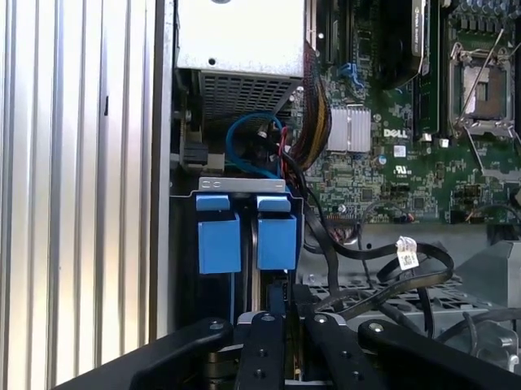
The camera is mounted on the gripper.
Query: Is the grey metal cage near [242, 185] nearer the camera than the white tag near [404, 256], or is it the reverse?
[A] the white tag [B] the grey metal cage
Result: [B]
Query: The white tag near [404, 256]: how long in cm?
Result: 2.0cm.
